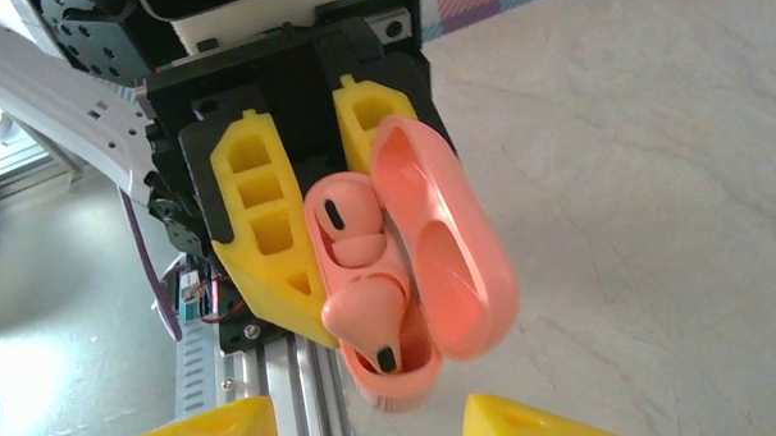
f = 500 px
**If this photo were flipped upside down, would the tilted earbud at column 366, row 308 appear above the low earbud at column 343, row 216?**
yes

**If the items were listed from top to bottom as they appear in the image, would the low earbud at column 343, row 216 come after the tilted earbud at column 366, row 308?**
no

